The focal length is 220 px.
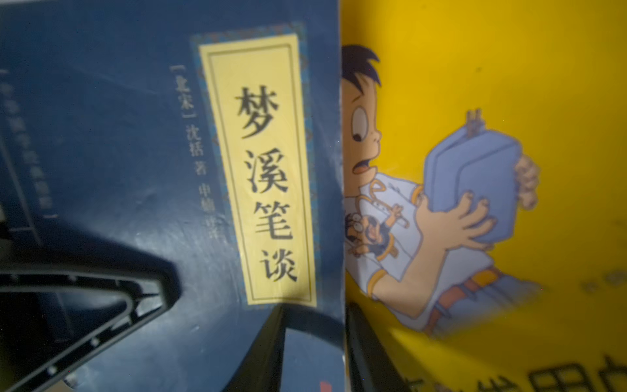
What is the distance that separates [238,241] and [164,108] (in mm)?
47

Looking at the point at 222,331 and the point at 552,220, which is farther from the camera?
the point at 222,331

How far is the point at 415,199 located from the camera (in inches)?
2.73

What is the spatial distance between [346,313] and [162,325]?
0.084m

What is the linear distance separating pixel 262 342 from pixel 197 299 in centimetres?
3.8

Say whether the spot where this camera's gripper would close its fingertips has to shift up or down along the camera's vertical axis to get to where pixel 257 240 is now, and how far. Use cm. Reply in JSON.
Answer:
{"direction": "up", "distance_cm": 3.4}

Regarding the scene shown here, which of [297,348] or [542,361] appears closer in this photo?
[542,361]

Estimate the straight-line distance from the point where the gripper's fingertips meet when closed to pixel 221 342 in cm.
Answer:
4.5

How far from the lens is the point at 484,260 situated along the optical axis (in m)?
0.062

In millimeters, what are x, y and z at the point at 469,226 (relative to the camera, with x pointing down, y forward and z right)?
(9, 63, 45)

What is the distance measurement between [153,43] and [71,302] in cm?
10.1

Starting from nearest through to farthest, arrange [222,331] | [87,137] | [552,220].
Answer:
[552,220]
[87,137]
[222,331]

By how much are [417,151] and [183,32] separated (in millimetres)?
73

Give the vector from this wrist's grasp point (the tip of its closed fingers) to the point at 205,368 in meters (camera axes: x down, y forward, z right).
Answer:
(0.032, 0.015, -0.055)

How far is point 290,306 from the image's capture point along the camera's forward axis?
8.9cm

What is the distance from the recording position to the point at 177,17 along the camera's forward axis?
60 millimetres

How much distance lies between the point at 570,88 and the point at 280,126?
0.070 meters

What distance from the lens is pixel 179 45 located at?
61 mm

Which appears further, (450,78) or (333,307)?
(333,307)

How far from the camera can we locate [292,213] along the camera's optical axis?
7.6cm

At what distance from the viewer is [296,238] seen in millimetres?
79

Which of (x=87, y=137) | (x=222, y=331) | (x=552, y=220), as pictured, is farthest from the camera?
(x=222, y=331)

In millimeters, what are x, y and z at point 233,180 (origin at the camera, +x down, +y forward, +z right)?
(-4, 73, -26)

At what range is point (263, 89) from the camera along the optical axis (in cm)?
6.4

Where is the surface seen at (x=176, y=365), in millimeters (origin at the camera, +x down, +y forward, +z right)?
(82, 112, -69)

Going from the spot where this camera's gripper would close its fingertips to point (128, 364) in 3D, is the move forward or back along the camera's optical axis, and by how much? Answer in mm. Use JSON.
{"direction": "forward", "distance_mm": 18}

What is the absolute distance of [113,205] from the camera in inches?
3.20
